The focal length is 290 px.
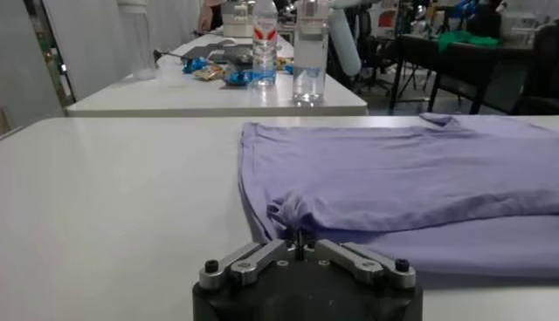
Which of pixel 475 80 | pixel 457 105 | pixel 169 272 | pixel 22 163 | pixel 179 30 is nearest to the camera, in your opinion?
pixel 169 272

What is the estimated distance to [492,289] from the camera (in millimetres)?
202

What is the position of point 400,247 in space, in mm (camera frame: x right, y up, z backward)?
(99, -68, -236)

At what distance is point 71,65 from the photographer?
5.553ft

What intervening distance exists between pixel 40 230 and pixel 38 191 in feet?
0.241

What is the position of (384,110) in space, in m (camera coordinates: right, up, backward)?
(1.133, 0.591, -3.105)

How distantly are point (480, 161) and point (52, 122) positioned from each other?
2.116ft

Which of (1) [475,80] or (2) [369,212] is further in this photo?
(1) [475,80]

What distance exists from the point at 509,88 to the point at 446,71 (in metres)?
0.453

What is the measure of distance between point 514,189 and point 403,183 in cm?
11.7

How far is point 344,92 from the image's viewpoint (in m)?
0.673

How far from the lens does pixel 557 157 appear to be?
38.2 centimetres

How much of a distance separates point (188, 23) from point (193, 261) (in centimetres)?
483.6

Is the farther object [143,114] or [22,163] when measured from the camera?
[143,114]

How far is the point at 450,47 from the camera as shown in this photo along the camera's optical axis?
85.67 inches

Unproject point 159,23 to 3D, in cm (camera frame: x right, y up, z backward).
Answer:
(-133.0, 155.8, -315.7)

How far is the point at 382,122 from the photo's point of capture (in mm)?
505

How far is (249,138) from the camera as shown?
0.408 m

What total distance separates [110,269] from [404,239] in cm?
23.3

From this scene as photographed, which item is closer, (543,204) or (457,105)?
(543,204)

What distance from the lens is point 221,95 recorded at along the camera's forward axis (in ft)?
2.090

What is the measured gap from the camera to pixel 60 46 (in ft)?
5.268

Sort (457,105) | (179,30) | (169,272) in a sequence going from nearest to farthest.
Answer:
(169,272) → (457,105) → (179,30)
